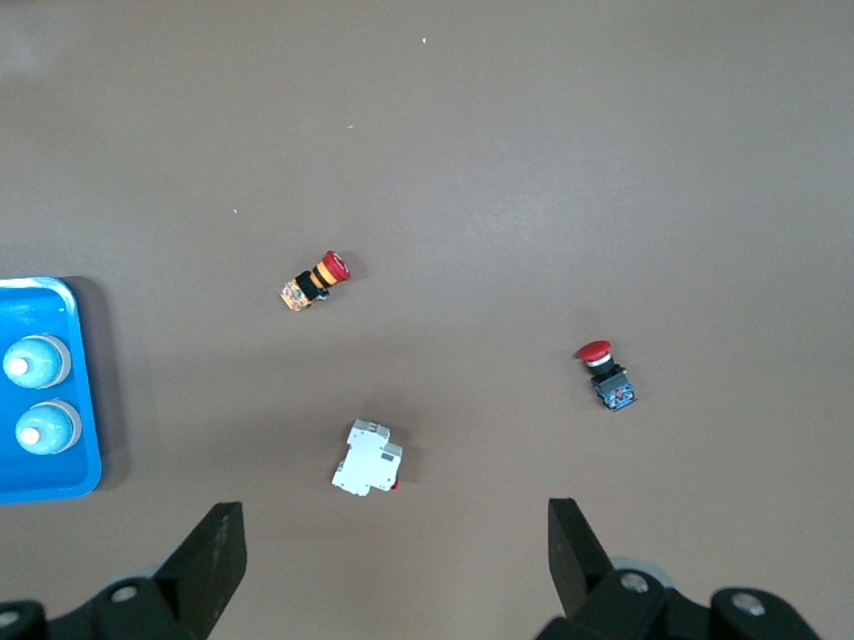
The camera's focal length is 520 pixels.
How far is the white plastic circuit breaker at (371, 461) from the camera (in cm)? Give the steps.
Actual size ≈ 8.4 cm
Opposite edges: (359, 494), (384, 427)
Size in the image = √((384 - 359)² + (494 - 427)²) = 72 px
Distance = focal length · actual size / size in the image = 520 · 8.4 / 72 = 60.7 cm
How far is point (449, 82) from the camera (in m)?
0.586
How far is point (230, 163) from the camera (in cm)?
59.6
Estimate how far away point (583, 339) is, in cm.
61.6
